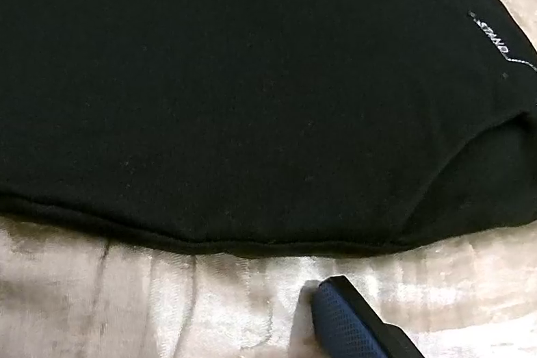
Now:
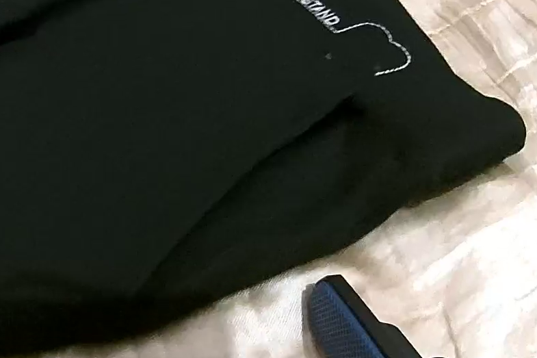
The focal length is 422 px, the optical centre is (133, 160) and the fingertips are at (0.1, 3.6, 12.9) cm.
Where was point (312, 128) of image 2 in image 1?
[504, 123]
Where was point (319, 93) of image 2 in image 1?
[506, 99]
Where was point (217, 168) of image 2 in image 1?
[447, 123]
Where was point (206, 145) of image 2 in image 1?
[432, 101]
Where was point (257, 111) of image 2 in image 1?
[466, 92]
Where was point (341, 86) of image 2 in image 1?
[519, 101]
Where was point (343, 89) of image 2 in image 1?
[520, 104]
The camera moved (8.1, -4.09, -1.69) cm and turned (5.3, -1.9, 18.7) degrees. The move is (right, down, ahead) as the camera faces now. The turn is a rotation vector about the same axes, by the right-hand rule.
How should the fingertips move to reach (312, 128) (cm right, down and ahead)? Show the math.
Same point in image 1: (504, 123)
Lens distortion: too large to triangulate
Depth: about 13.5 cm
Right of the camera: about 6.1 cm
Down from the camera: about -1.1 cm
Offset = (right, down, depth) - fingertips = (6.1, -1.1, 13.5) - (0.1, 3.6, 12.9) = (6.0, -4.7, 0.6) cm
Between the fingers? no
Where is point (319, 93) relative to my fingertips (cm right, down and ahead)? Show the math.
Same point in image 1: (506, 99)
Lens distortion: too large to triangulate
Depth: about 14.2 cm
Right of the camera: about 6.8 cm
Down from the camera: about -2.4 cm
Offset = (right, down, depth) - fingertips = (6.8, -2.4, 14.2) - (0.1, 3.6, 12.9) = (6.7, -6.0, 1.3) cm
Between the fingers? no
